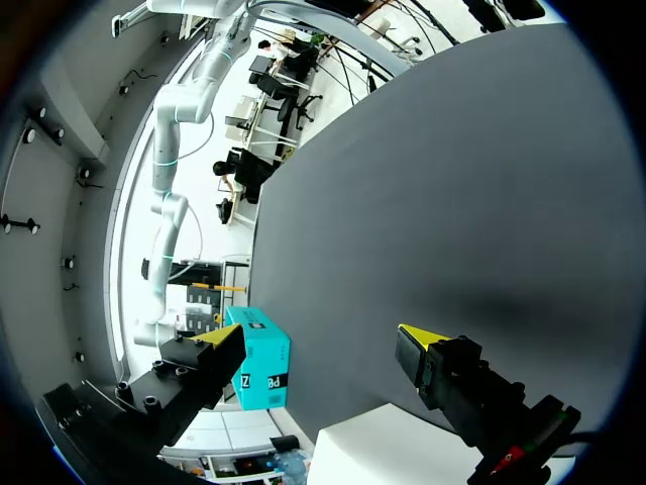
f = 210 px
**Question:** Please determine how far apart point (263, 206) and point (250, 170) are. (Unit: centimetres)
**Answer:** Taking depth into account, point (263, 206) and point (250, 170) are 153.0 centimetres apart.

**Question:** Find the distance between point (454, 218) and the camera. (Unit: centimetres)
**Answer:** Along the camera's viewing axis, point (454, 218) is 25.4 centimetres out.

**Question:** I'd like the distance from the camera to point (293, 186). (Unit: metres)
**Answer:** From where the picture was taken, point (293, 186) is about 0.783 metres away.

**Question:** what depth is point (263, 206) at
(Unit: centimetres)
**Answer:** In camera coordinates, point (263, 206) has a depth of 112.4 centimetres.

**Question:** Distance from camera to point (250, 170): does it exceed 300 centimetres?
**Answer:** No.

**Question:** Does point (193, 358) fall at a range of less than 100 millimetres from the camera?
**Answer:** Yes.

